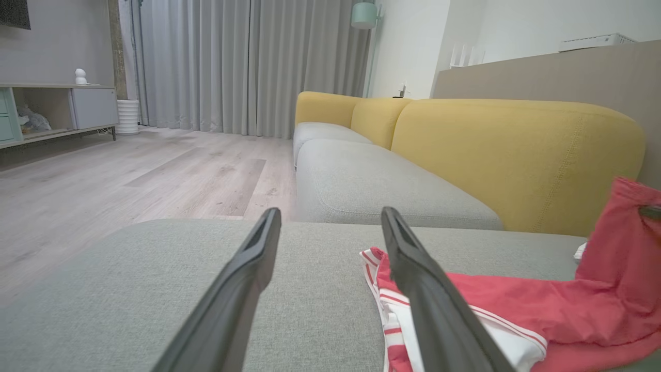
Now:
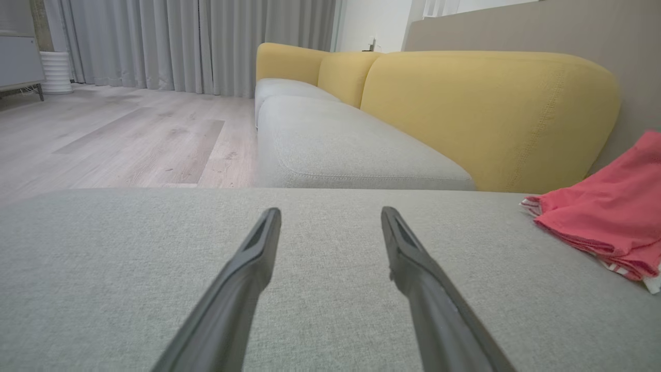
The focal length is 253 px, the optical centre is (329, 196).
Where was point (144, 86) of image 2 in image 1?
[198, 128]
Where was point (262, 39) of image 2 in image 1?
[301, 87]
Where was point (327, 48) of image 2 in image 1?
[360, 94]
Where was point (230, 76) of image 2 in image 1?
[272, 120]
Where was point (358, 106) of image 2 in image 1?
[389, 148]
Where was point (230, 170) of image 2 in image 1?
[271, 204]
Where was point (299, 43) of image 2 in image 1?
[335, 90]
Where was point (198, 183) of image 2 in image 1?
[243, 215]
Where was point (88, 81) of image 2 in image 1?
[151, 124]
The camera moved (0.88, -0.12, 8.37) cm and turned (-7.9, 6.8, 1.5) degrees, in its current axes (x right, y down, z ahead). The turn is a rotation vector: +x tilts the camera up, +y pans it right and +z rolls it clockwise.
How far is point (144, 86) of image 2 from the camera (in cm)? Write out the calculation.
Same point in image 1: (198, 128)
Lens distortion: small
With the camera's turn undone = (198, 128) rotated by (7.9, -6.8, -1.5) degrees = (147, 86)
Disparity in x = 147 - 144 = 3 px, too small to triangulate
Depth ≈ 296.3 cm
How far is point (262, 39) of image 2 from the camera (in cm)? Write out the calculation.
Same point in image 1: (301, 87)
Lens distortion: small
With the camera's turn undone = (301, 87) rotated by (7.9, -6.8, -1.5) degrees = (263, 41)
Disparity in y = 41 - 39 = 2 px, too small to triangulate
Depth ≈ 306.6 cm
